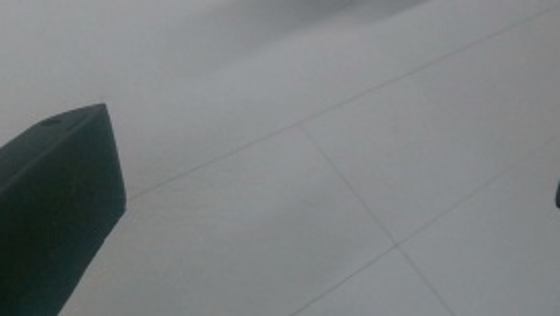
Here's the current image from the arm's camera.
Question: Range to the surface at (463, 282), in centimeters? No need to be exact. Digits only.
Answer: 22

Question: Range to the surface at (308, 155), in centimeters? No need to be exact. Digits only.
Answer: 25

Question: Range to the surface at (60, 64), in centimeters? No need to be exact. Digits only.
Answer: 28

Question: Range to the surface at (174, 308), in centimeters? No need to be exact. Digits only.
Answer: 20

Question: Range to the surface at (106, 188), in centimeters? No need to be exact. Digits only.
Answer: 8

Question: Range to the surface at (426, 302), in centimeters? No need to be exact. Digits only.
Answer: 21

